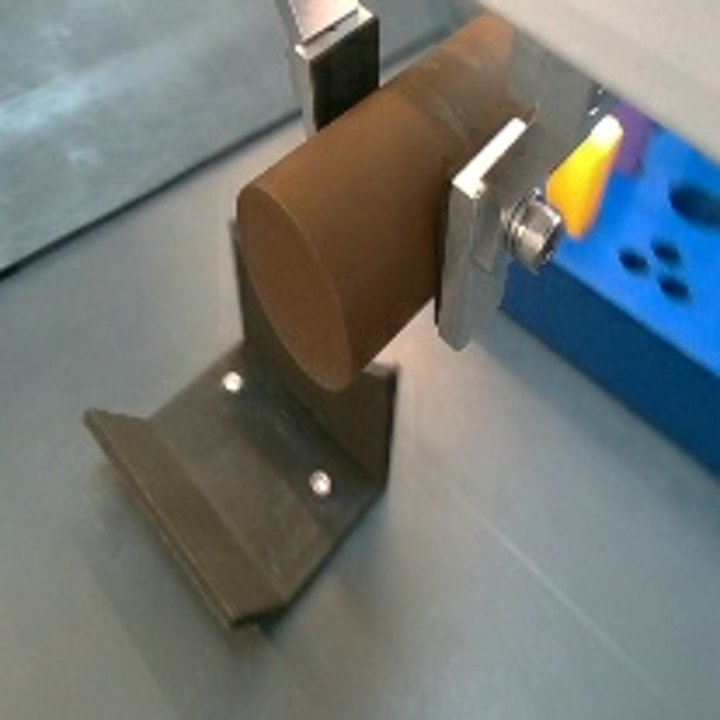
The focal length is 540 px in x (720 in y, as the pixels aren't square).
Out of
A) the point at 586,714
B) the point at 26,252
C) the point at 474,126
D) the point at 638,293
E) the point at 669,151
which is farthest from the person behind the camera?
the point at 669,151

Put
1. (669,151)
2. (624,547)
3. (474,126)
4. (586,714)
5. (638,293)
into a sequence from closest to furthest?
(474,126) → (586,714) → (624,547) → (638,293) → (669,151)

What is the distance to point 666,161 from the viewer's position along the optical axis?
402mm

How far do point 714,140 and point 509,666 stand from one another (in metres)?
0.232

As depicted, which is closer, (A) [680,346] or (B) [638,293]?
(A) [680,346]

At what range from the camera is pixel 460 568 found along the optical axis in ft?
0.919

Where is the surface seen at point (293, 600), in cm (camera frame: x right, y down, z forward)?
(-3.2, 8.8, 26.6)

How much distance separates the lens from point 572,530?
0.293m

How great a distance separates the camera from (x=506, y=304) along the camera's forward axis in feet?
1.233

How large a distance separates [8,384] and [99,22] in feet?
0.742

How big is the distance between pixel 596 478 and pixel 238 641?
8.18 inches

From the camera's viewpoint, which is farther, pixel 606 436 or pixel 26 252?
pixel 26 252

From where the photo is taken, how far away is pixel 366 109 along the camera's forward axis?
5.12 inches

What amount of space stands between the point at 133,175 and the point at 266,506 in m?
0.249

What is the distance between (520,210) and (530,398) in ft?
0.802

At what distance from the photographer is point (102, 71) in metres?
0.419

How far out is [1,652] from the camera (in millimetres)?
252

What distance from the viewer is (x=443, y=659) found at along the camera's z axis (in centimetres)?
25.6

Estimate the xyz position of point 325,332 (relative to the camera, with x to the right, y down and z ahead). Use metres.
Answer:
(-0.008, -0.005, 0.123)

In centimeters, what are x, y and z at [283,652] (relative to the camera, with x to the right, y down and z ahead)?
(-3.6, 10.3, 25.6)

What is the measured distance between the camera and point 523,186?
0.368 ft

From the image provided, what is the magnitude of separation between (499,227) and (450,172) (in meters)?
0.020

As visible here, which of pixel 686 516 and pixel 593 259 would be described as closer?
pixel 686 516
